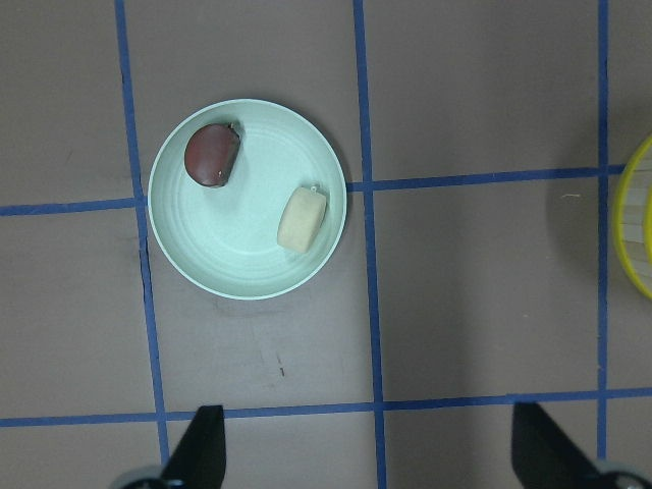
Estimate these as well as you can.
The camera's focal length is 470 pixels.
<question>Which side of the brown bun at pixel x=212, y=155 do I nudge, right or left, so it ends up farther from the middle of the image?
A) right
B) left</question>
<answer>A</answer>
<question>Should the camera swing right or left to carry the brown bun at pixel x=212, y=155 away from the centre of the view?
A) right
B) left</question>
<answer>A</answer>
